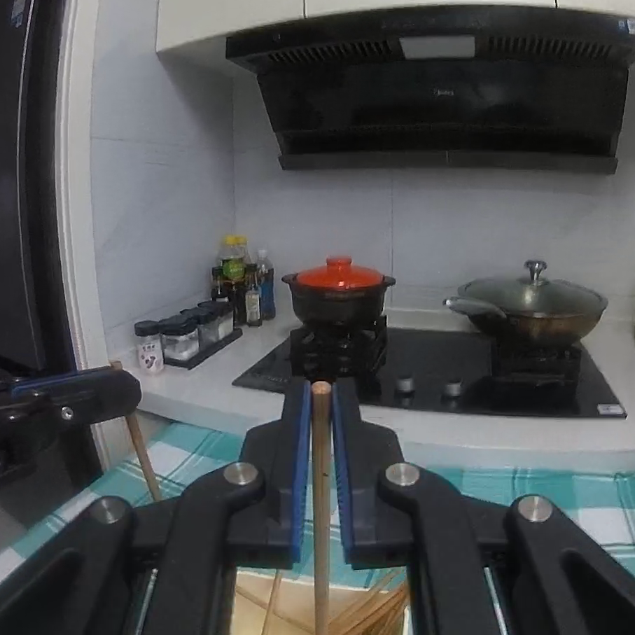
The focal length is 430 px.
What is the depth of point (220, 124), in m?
1.158
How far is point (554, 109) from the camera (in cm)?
80.1
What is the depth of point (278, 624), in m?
0.277
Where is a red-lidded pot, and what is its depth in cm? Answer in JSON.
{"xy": [339, 293], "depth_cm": 85.2}
